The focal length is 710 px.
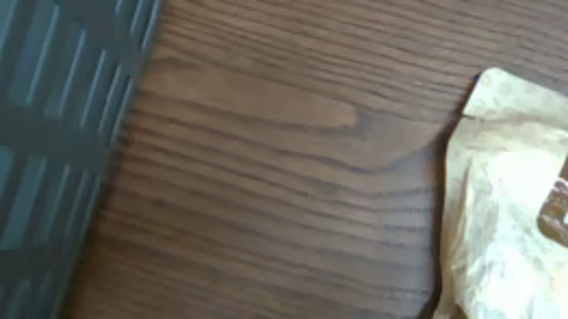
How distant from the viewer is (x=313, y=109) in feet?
1.02

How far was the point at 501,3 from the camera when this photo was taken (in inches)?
12.16

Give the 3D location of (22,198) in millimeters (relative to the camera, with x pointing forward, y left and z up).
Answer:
(221, 81, -12)

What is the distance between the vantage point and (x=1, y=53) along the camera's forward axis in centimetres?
17.9

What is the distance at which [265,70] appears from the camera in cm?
31.4

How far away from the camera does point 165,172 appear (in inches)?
12.30

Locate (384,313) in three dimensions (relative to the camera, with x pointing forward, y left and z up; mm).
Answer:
(297, -43, -66)

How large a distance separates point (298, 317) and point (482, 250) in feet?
0.28

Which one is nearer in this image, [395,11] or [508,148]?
[508,148]

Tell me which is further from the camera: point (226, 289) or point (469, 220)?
point (226, 289)

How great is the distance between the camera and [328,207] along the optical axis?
0.999 ft

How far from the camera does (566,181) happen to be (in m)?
0.27

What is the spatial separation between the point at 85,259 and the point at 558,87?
219 millimetres

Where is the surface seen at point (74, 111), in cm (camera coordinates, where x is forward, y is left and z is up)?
(24.3, 7.0, 1.6)

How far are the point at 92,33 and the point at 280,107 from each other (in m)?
0.10

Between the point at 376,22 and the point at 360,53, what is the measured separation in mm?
15

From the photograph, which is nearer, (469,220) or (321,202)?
(469,220)

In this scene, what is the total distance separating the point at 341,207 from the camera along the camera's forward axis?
30.4cm

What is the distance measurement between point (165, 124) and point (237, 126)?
0.03m

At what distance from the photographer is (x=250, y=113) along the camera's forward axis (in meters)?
0.31

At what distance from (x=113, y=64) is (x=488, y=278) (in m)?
0.16
